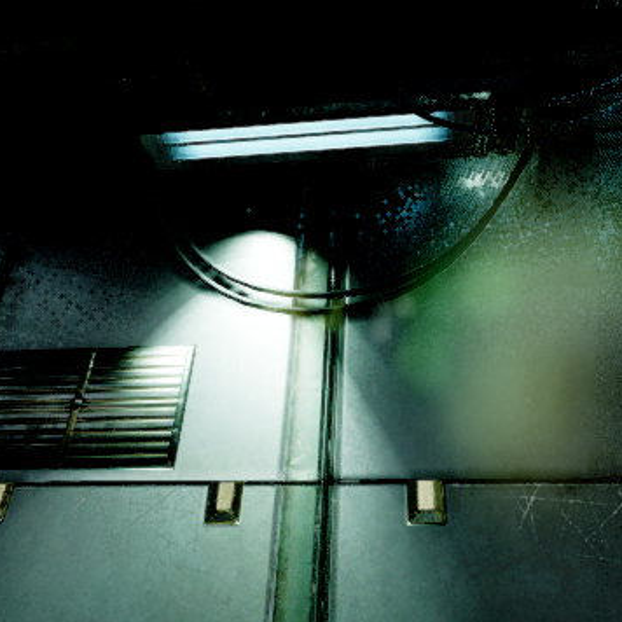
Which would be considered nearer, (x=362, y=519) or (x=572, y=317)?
(x=362, y=519)

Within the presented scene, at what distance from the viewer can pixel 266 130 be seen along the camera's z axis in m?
2.79

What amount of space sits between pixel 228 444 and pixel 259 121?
59.8 inches

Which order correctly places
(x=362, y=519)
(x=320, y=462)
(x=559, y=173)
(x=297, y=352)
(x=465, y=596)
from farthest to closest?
(x=559, y=173), (x=297, y=352), (x=320, y=462), (x=362, y=519), (x=465, y=596)

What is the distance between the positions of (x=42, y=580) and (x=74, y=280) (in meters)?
1.43

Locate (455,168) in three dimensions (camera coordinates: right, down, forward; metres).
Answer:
(0.77, -0.76, 2.92)

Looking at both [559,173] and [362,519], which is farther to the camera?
[559,173]

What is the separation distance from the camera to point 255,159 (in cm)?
298

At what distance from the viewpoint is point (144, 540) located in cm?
225

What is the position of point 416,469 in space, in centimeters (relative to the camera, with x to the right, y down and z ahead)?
(42, 62, 218)

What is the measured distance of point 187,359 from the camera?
103 inches

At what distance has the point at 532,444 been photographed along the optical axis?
2.14m

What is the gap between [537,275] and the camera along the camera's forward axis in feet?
8.23

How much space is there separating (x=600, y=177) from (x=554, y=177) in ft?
0.72

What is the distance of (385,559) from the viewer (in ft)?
6.68

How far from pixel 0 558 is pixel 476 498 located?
6.21 feet

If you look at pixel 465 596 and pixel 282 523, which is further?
pixel 282 523

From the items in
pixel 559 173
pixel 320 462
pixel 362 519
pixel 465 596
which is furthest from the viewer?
pixel 559 173

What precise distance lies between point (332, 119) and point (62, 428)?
1.86m

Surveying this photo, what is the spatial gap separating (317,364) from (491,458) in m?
0.84

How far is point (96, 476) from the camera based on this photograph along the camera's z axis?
7.95ft

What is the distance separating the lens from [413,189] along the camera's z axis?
2.90 meters

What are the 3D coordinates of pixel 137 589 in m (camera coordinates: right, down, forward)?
(-0.65, 1.05, 2.16)
